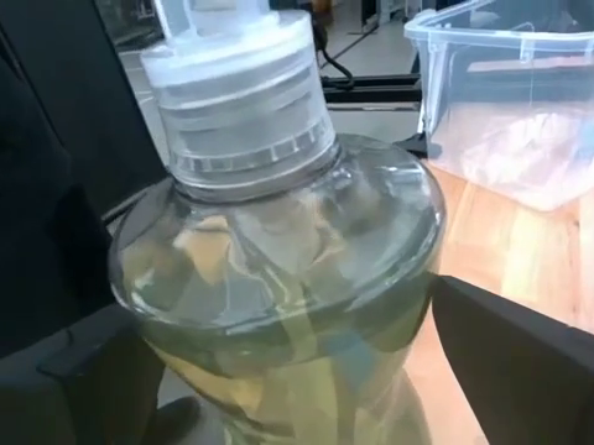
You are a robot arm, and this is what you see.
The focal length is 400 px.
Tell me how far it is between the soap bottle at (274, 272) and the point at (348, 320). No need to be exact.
2 centimeters.
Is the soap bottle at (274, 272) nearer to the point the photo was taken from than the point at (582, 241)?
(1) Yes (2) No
1
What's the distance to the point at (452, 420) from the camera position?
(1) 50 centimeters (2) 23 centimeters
2
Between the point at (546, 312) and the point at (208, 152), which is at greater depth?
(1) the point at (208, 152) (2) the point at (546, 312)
2
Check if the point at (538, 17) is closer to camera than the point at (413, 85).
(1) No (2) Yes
2
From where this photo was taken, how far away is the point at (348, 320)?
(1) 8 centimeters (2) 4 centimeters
1
